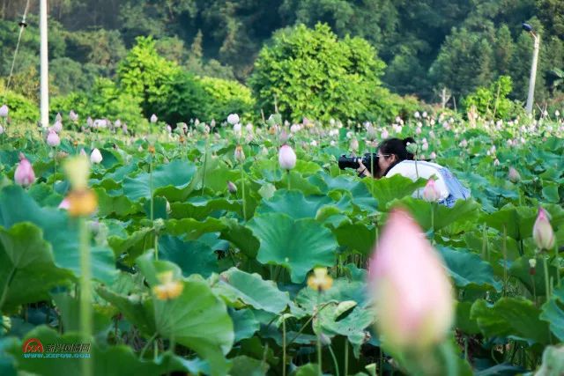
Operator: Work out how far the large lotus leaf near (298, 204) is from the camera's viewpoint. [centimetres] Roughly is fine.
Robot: about 497cm
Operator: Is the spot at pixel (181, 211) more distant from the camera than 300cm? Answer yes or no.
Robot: yes
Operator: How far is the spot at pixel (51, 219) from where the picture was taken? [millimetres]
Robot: about 4072mm
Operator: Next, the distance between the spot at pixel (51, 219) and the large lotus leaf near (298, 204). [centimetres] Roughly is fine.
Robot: about 122cm
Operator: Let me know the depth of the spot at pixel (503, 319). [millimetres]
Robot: about 4296mm
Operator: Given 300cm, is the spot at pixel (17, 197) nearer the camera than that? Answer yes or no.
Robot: no
